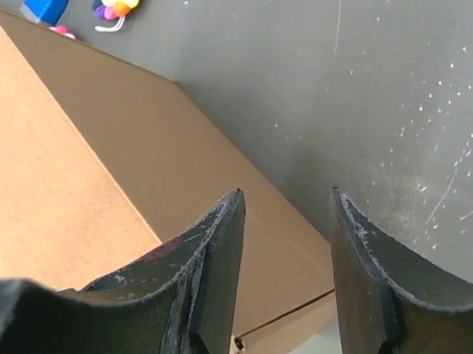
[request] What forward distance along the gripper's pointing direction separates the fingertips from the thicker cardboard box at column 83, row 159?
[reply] 4.3 cm
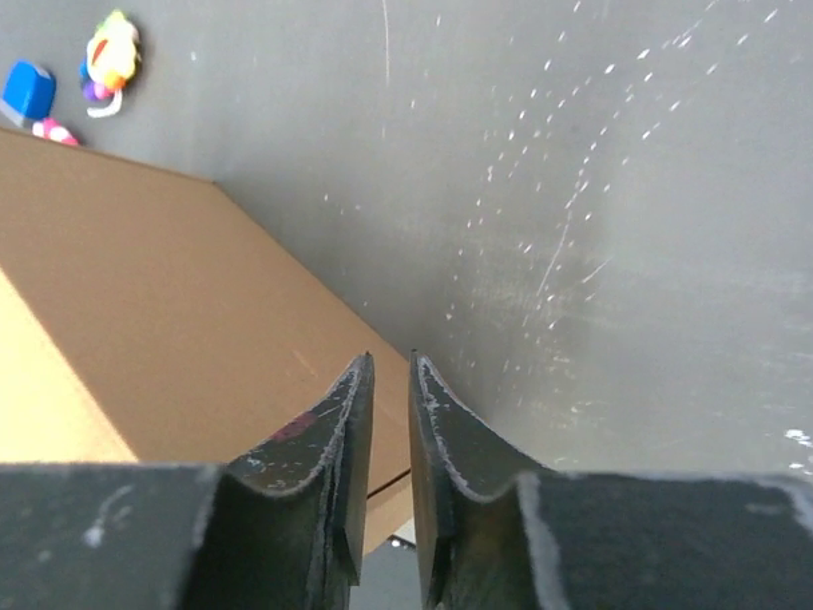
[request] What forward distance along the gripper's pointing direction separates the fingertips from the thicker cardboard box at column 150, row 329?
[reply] 3.2 cm
